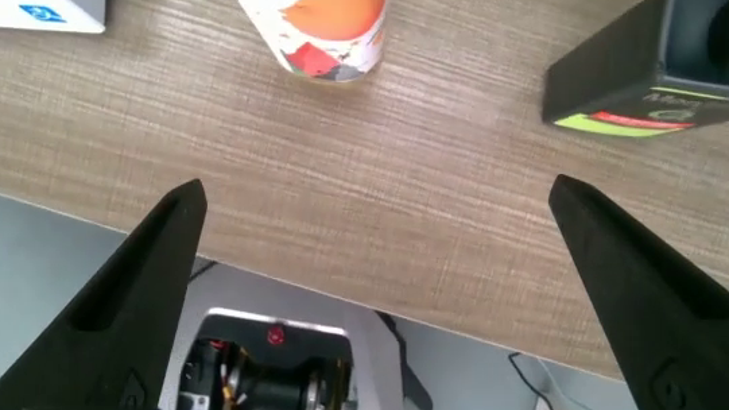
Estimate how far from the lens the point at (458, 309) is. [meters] Around 0.247 m
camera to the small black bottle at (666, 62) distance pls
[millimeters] Around 159 mm
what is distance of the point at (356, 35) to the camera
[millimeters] Around 182 mm
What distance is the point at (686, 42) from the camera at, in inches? Around 6.3 in
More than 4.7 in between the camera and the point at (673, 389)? No
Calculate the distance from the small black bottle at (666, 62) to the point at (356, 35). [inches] Around 4.4 in
